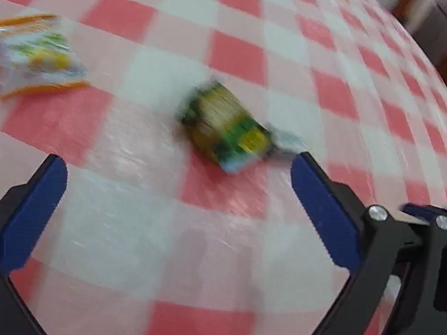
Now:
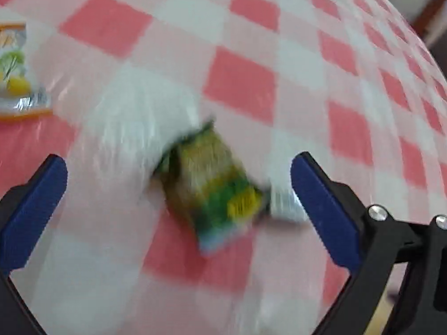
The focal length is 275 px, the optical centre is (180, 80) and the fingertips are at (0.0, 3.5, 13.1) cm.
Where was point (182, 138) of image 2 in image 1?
[200, 92]
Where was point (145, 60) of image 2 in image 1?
[157, 42]
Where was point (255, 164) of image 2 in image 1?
[258, 113]
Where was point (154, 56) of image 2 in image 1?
[165, 39]
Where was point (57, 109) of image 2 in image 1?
[93, 82]
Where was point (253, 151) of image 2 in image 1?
[255, 105]
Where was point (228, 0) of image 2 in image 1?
out of view
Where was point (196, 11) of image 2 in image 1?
[192, 4]
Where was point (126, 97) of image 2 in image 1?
[147, 70]
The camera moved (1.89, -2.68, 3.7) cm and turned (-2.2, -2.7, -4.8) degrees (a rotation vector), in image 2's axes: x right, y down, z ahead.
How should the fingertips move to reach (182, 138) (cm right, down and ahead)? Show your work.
Match in image 1: (200, 92)
Lens distortion: small
With the camera's turn undone = (200, 92) rotated by (2.2, 2.7, 4.8) degrees = (212, 84)
Parallax in y = 84 - 138 = -54 px
Pixels from centre = 84 - 80 = 4 px
Depth = (focal length * move down - pixels from centre * move ahead) / parallax = (275 * (-2.68) - 4 * 3.7) / (-54) = (-737 - 14.8) / (-54) = -751.8 / (-54) = 13.9 cm
Right of the camera = (x - centre x) * depth / focal length = (182 - 180) * 13.9 / 275 = 0.1 cm
Down from the camera = (y - centre y) * depth / focal length = (138 - 80) * 13.9 / 275 = 2.9 cm
Offset = (right, down, depth) - fingertips = (0.1, 2.9, 13.9) - (0.0, 3.5, 13.1) = (0.1, -0.6, 0.8) cm
Between the fingers? maybe
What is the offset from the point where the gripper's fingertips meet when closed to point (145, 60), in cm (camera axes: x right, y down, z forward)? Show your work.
Match in image 1: (157, 42)
Lens distortion: small
With the camera's turn undone = (157, 42) rotated by (2.2, 2.7, 4.8) degrees = (174, 30)
Parallax in y = 30 - 60 = -30 px
Pixels from centre = 30 - 80 = -50 px
Depth = (focal length * move down - pixels from centre * move ahead) / parallax = (275 * (-2.68) - (-50) * 3.7) / (-30) = (-737 - (-185)) / (-30) = -552 / (-30) = 18.4 cm
Right of the camera = (x - centre x) * depth / focal length = (145 - 180) * 18.4 / 275 = -2.3 cm
Down from the camera = (y - centre y) * depth / focal length = (60 - 80) * 18.4 / 275 = -1.3 cm
Offset = (right, down, depth) - fingertips = (-2.3, -1.3, 18.4) - (0.0, 3.5, 13.1) = (-2.3, -4.8, 5.3) cm
Between the fingers? no
